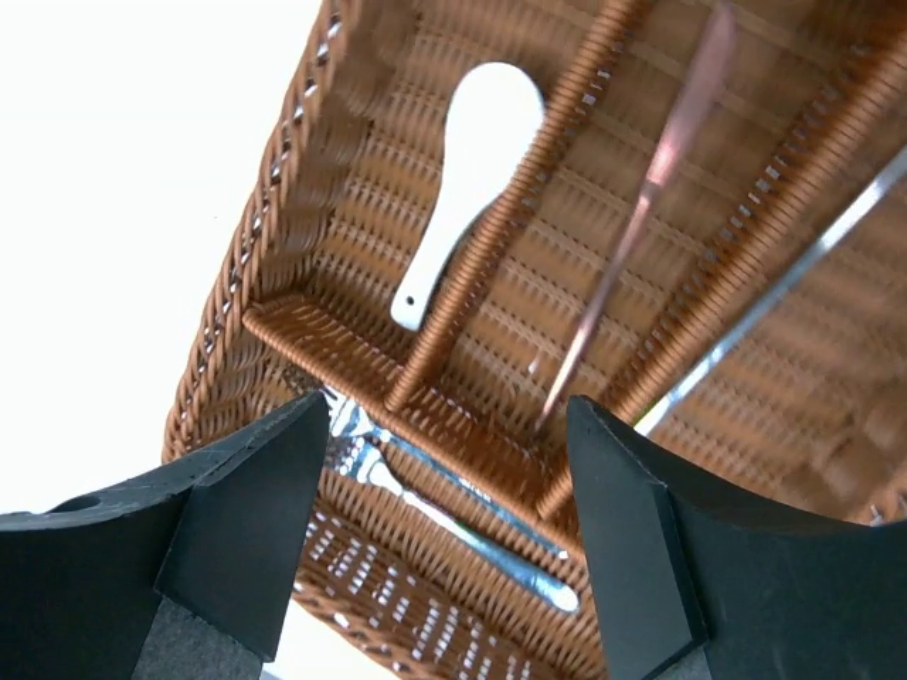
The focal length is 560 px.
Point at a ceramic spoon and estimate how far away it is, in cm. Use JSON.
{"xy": [496, 112], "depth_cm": 23.8}
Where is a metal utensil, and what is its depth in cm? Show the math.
Pixel: (357, 461)
Endpoints: (335, 446), (577, 596)
Span in the image = sqrt((577 - 335)^2 + (596 - 446)^2) = 285 px
Physical span ≈ 16.1 cm
Distance = focal length * physical span / span in the image = 560 * 16.1 / 285 = 31.6 cm
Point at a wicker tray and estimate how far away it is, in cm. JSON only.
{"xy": [798, 417], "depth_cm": 25.3}
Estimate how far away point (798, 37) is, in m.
0.22
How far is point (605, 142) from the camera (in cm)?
25.0
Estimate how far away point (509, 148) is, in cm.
24.4
